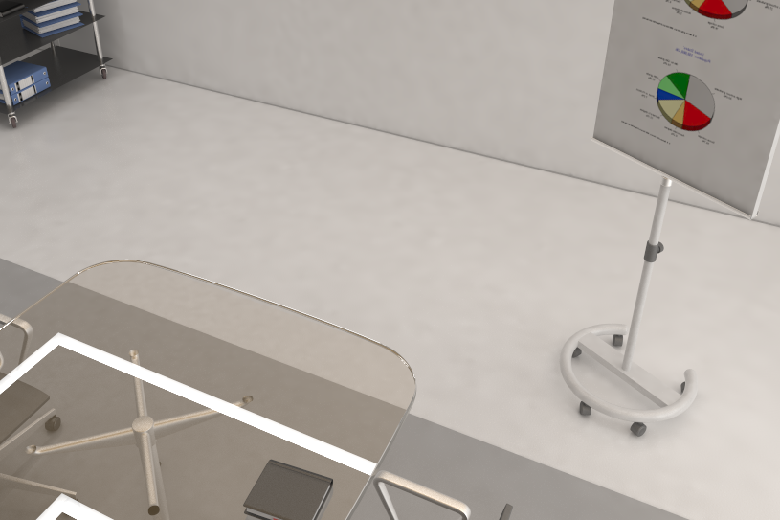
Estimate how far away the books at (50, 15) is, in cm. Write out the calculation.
Endpoints: (22, 21), (77, 9)
Real size ≈ 38.3 cm
Apparent size = √((77 - 22)² + (21 - 9)²) = 56 px
Focal length ≈ 850 px
Distance from the camera = focal length · real size / apparent size = 850 · 38.3 / 56 = 581.3 cm
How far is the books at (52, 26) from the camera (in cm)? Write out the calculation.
Endpoints: (22, 26), (81, 23)
Real size ≈ 40.3 cm
Apparent size = √((81 - 22)² + (26 - 23)²) = 59 px
Distance from the camera = focal length · real size / apparent size = 850 · 40.3 / 59 = 580.6 cm
